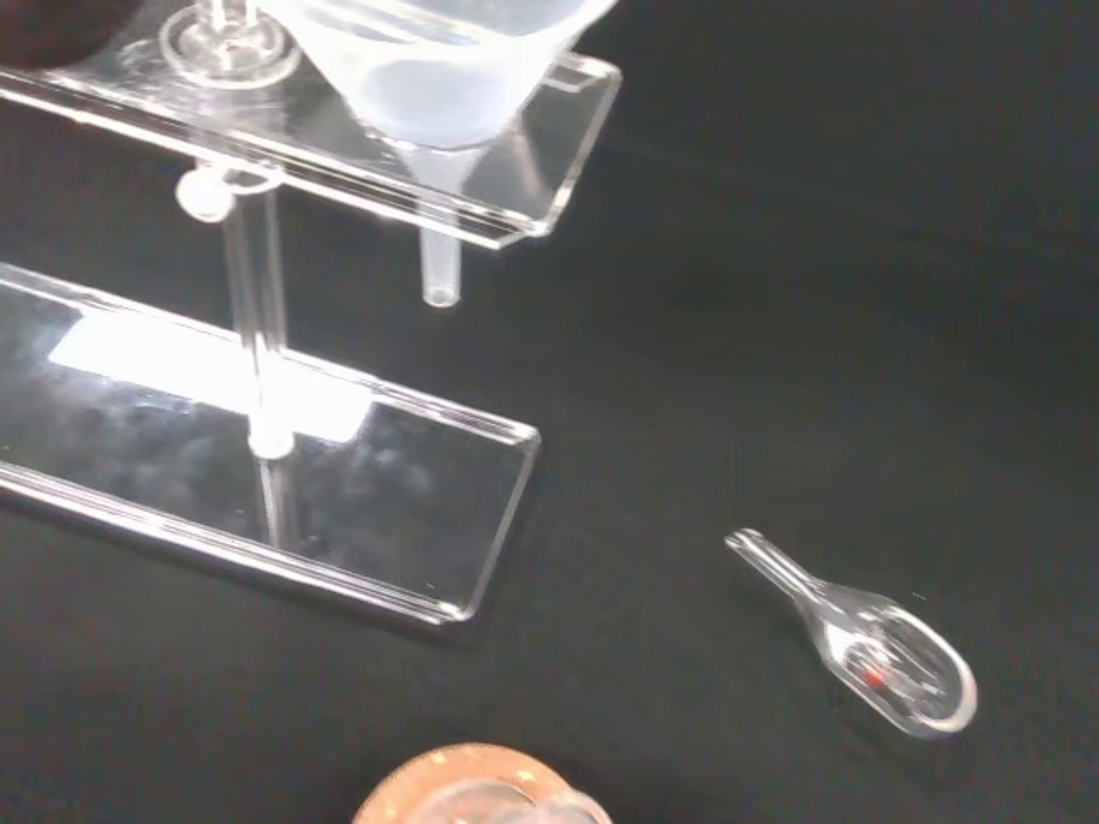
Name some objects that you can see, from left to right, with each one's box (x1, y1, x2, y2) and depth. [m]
- clear acrylic stand: [0, 0, 620, 623]; 0.423 m
- orange round object: [354, 743, 572, 824]; 0.320 m

